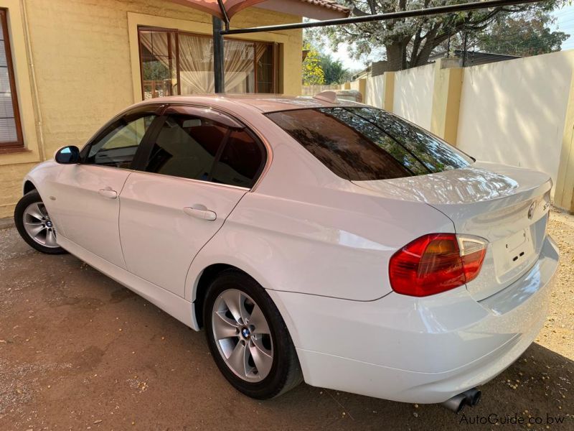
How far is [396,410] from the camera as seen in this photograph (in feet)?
8.13

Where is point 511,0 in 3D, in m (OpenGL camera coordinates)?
(1.56, 1.50, -3.15)

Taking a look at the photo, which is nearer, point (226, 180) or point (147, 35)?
point (226, 180)

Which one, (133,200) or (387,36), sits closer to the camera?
(133,200)

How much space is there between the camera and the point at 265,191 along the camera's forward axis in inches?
91.5

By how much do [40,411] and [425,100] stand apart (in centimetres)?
1181

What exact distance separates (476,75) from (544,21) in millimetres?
8486

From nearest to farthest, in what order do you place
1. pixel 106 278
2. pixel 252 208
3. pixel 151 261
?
pixel 252 208
pixel 151 261
pixel 106 278

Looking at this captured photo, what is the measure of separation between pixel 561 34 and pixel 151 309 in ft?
41.0

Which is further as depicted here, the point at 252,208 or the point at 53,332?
the point at 53,332

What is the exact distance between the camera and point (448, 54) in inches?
579

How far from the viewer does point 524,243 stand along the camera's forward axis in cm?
227

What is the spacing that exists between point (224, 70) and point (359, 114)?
6.26 m

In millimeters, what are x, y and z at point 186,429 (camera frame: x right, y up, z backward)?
(-519, -1111, -2338)

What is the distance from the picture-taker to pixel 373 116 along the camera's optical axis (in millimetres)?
3047

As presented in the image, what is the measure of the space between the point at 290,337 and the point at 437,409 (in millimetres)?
981

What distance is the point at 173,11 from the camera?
7418mm

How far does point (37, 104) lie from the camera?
6.23m

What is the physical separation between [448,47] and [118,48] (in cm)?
1375

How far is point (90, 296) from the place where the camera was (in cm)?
381

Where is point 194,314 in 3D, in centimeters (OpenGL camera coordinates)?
(-56, -61, -276)

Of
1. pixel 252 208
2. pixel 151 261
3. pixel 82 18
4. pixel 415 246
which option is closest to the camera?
pixel 415 246

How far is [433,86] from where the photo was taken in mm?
11531
